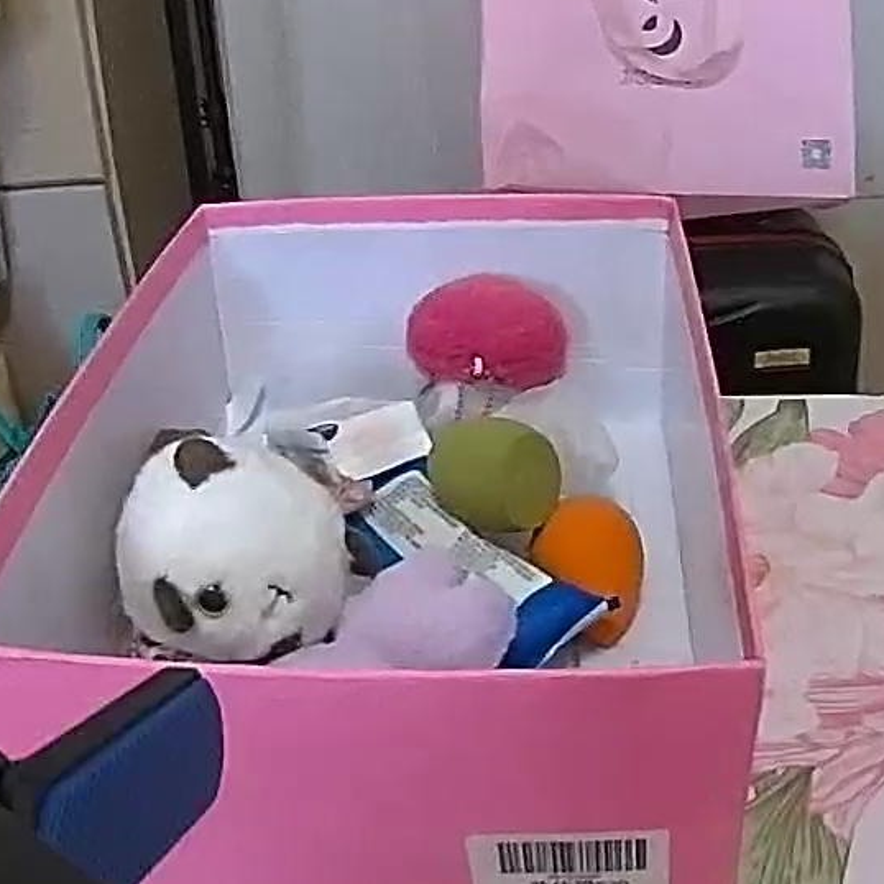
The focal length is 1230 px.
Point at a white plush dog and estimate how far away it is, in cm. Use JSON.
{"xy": [225, 547], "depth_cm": 34.5}
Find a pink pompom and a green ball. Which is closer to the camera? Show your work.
Pink pompom: at (490, 326), depth ≈ 48.3 cm
Green ball: at (490, 467), depth ≈ 41.9 cm
Comparison: 41.9 < 48.3
Closer: green ball
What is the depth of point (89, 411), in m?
0.380
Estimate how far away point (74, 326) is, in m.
1.311
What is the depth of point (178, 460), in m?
0.358
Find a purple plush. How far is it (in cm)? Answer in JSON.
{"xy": [426, 615], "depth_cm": 35.6}
